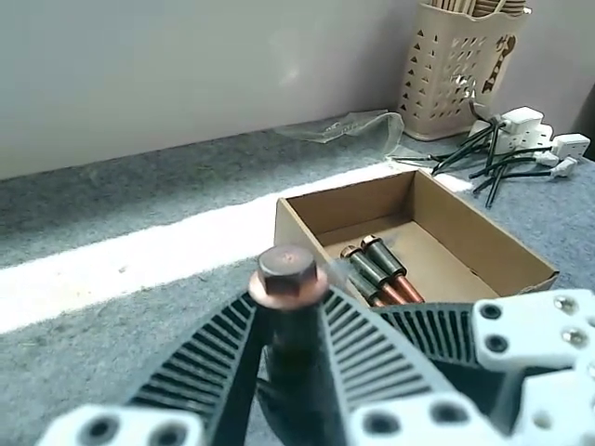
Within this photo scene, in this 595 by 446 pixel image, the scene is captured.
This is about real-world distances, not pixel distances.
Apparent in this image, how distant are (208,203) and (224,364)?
0.31 metres

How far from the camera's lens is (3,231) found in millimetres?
337

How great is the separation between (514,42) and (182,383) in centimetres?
58.5

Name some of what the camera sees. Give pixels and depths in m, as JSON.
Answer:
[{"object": "black sleeve", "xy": [290, 347], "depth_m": 0.116}]

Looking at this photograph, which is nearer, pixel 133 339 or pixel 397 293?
pixel 133 339

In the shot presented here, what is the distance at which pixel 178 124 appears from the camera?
472mm

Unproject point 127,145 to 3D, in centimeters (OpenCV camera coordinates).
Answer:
(-18.4, -8.3, 45.6)

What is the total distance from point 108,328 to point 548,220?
1.361 feet

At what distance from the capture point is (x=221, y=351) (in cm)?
9.9

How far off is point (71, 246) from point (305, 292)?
0.945ft

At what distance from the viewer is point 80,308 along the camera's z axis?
28.7 cm

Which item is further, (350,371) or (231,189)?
(231,189)

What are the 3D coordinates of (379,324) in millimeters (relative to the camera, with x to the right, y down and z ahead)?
(19, 24, 97)

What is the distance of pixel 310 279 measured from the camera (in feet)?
0.35

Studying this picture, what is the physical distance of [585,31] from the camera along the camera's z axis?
0.74 metres

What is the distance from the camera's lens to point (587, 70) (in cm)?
82.2

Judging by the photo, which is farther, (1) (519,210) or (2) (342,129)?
(2) (342,129)

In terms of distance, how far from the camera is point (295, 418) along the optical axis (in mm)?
128
